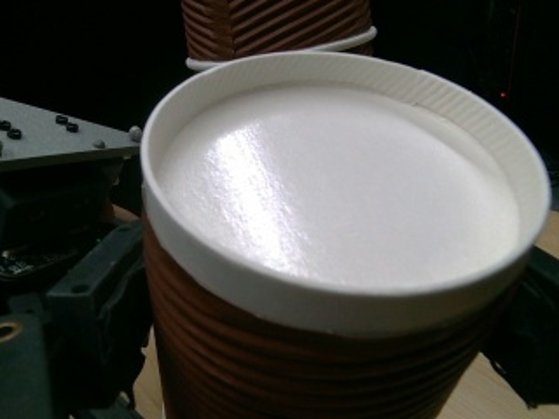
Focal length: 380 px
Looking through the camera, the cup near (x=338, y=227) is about 65 millimetres away.
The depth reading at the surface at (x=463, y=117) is 86 millimetres.
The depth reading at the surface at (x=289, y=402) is 61 millimetres.
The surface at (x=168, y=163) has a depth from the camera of 72 millimetres.
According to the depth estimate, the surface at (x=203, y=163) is 73 millimetres from the camera.
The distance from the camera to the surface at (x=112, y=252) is 74 millimetres.
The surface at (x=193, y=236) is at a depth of 52 millimetres.
